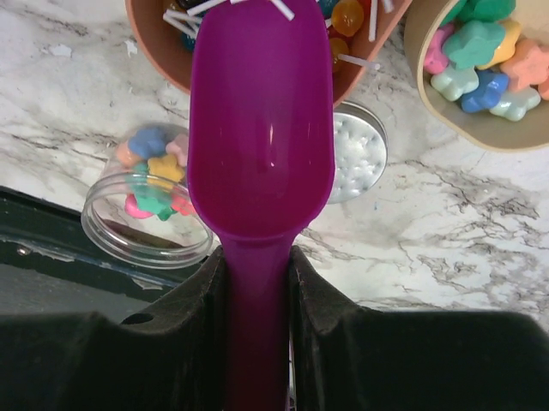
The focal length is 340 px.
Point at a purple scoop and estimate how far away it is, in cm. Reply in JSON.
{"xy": [262, 119], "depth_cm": 14.5}
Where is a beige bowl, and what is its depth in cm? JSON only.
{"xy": [489, 69], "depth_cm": 17.3}
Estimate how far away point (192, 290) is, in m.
0.09
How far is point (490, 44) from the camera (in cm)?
14.8
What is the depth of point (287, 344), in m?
0.12
